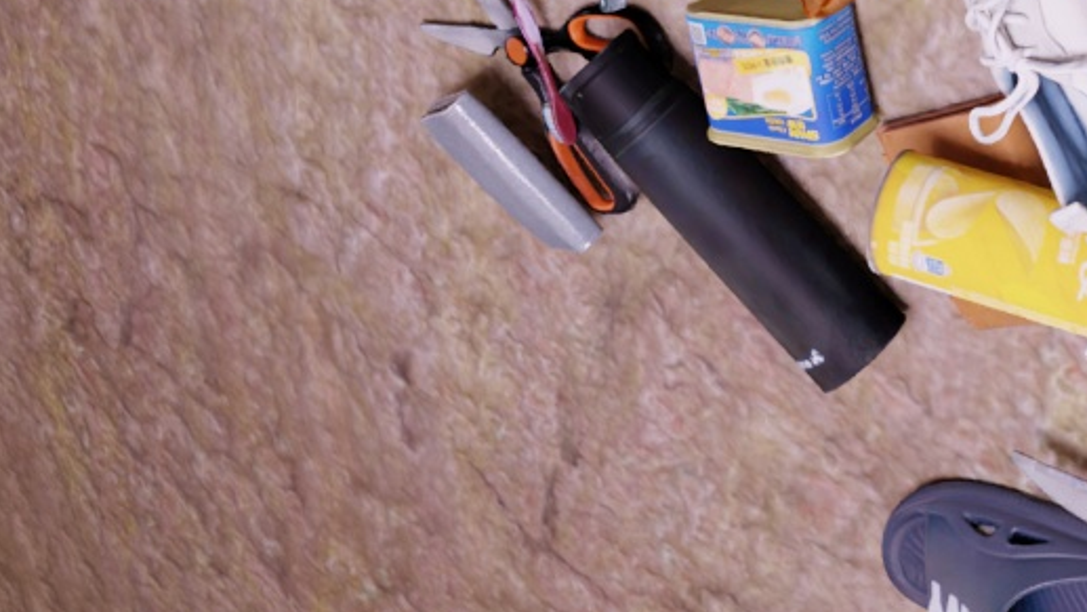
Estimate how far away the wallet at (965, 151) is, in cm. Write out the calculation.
Edge pixels: (929, 110), (1026, 322)
Physical size across the line of sight ≈ 13.0 cm
Size in the image = √((1026 − 929)² + (322 − 110)²) = 233 px
Focal length ≈ 1930 px
Depth = focal length × physical size / size in the image = 1930 × 13.0 / 233 = 107.7 cm
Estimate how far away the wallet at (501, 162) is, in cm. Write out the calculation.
Edge pixels: (439, 103), (587, 250)
Physical size across the line of sight ≈ 13.9 cm
Size in the image = √((587 − 439)² + (250 − 103)²) = 209 px
Depth = focal length × physical size / size in the image = 1930 × 13.9 / 209 = 128.4 cm
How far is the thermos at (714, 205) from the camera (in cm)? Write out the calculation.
Edge pixels: (593, 54), (874, 358)
Physical size across the line of sight ≈ 25.1 cm
Size in the image = √((874 − 593)² + (358 − 54)²) = 414 px
Depth = focal length × physical size / size in the image = 1930 × 25.1 / 414 = 117.0 cm
